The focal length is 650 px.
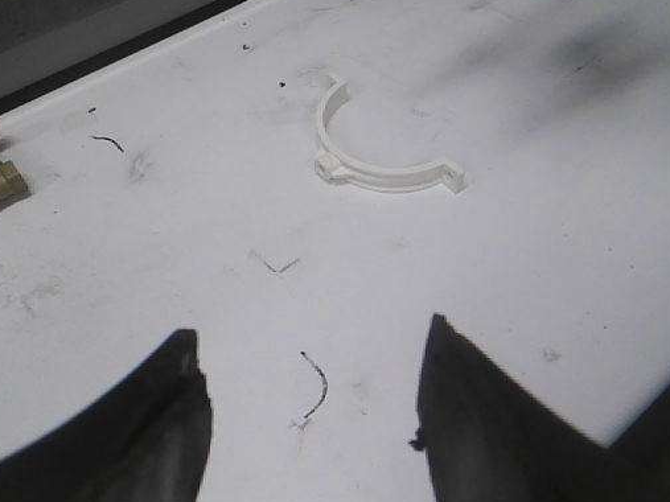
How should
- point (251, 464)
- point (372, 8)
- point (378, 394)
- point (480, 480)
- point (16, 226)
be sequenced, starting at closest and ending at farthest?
1. point (480, 480)
2. point (251, 464)
3. point (378, 394)
4. point (16, 226)
5. point (372, 8)

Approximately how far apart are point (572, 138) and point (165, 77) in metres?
0.34

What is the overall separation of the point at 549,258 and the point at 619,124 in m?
0.15

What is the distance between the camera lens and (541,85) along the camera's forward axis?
54.2cm

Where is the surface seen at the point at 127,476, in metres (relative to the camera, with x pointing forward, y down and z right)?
(0.079, 0.027, -0.025)

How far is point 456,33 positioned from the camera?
1.926 feet

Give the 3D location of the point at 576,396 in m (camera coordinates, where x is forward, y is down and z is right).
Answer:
(0.378, 0.083, 0.137)

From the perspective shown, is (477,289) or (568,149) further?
(568,149)

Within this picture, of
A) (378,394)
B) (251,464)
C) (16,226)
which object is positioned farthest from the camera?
(16,226)

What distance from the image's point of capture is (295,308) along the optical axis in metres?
0.42

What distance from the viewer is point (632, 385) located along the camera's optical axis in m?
0.38

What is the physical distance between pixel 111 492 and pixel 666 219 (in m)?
0.46

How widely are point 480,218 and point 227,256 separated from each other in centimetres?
17.8

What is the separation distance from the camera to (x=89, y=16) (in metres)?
0.53

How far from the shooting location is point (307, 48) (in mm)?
579

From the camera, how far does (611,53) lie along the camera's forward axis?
564 mm

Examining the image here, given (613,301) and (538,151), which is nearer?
(613,301)

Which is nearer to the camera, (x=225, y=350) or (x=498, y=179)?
(x=225, y=350)

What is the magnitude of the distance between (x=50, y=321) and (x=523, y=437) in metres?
0.39

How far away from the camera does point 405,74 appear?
0.55 metres

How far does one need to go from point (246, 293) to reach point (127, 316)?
0.251ft

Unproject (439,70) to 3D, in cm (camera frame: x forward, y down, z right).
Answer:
(55.6, -15.5, 9.0)

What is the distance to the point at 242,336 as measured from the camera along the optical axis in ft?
1.33
